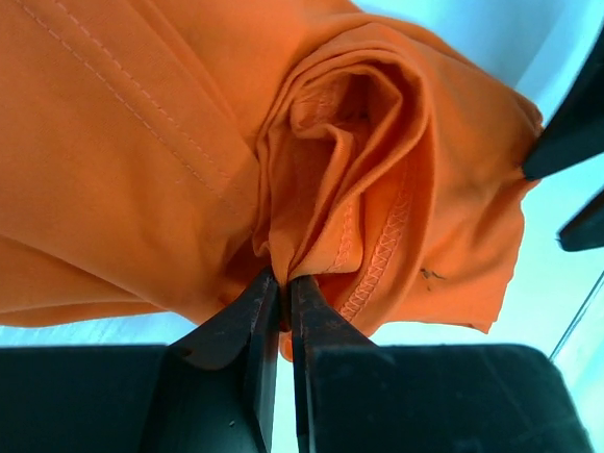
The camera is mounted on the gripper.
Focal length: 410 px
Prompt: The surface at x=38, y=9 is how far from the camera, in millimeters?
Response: 113 mm

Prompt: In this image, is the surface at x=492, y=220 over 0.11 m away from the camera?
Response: yes

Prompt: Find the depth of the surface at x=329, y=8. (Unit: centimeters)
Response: 15.9 cm

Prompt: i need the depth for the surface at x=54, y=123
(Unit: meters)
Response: 0.125 m

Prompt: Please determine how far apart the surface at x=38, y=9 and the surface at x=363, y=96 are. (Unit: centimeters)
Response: 11.3 cm

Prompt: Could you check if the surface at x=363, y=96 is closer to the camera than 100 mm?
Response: no

